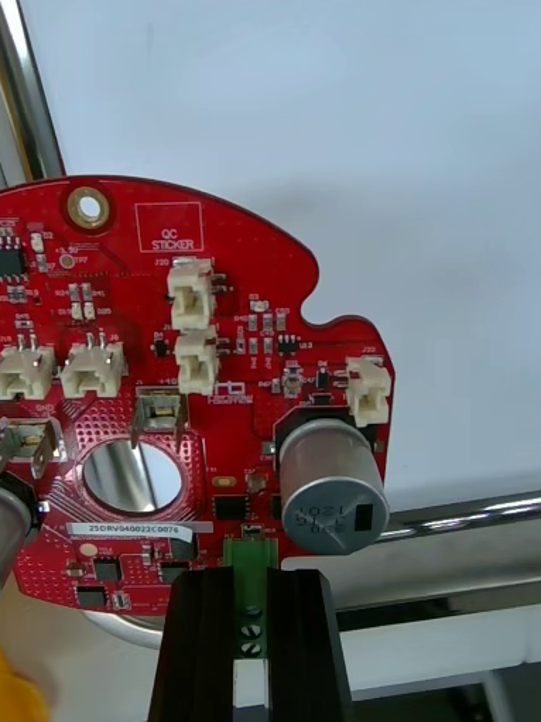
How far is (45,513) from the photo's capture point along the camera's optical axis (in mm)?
110

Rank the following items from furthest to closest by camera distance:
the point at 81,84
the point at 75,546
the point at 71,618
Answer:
the point at 71,618, the point at 81,84, the point at 75,546

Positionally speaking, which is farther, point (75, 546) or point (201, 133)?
point (201, 133)

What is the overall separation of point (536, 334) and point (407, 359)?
0.140 feet

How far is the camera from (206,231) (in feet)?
0.27

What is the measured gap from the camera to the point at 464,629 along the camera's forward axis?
0.25m

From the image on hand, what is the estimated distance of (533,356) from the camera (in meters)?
0.19

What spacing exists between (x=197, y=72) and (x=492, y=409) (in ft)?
0.47

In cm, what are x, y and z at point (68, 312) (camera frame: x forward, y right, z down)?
(9.0, -3.3, -0.8)

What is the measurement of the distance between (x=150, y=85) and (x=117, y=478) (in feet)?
0.41

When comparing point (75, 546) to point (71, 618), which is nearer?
point (75, 546)

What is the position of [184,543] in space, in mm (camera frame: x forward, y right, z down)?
(114, -17, 37)

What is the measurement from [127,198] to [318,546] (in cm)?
6.5

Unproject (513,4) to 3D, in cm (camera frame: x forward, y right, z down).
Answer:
(14.1, 6.4, -9.4)

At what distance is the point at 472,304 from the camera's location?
0.18 m

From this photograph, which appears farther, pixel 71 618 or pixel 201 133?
pixel 71 618

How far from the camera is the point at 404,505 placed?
21.3cm

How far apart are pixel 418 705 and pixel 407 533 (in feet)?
1.34

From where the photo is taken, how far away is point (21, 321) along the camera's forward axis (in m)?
0.09

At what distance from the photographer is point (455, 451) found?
0.668 feet

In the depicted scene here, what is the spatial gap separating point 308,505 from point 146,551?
0.139ft

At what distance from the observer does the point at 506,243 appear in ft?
0.55

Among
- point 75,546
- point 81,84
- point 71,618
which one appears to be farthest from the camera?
point 71,618
